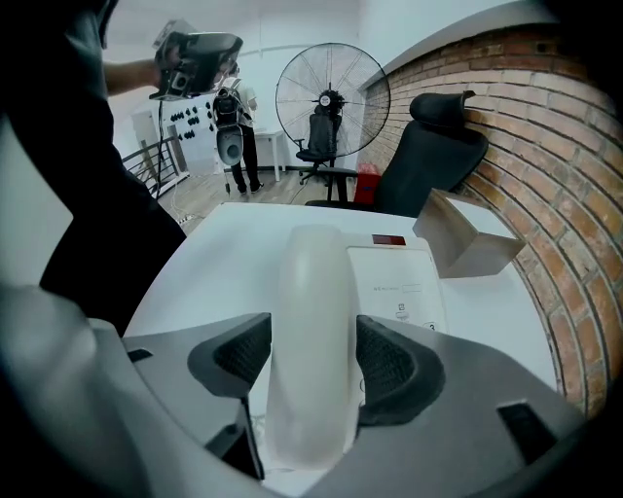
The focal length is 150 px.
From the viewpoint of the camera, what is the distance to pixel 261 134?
71.68 inches

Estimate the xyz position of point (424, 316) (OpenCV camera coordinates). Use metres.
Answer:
(0.107, 0.069, 0.113)

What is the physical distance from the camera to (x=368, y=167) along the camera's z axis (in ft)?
4.24

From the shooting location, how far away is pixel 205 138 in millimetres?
2268

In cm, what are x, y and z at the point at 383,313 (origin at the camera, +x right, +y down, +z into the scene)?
(6.3, 6.2, 11.8)

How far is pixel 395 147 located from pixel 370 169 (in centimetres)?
31.8

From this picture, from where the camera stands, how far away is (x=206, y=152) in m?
2.48

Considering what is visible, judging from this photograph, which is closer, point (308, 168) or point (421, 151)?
point (421, 151)

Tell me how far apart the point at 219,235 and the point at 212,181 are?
3.09 m

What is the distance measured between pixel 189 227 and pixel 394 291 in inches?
85.56

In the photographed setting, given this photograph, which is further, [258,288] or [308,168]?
[308,168]

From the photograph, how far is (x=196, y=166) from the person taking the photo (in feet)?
8.82

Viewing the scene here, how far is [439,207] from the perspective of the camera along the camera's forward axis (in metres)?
0.21

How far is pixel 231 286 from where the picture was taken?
0.19 meters

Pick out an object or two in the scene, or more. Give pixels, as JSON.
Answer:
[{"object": "handset", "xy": [310, 310]}]

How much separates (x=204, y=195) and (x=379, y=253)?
9.145 ft

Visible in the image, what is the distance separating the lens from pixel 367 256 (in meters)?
0.15

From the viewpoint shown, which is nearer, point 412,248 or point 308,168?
point 412,248
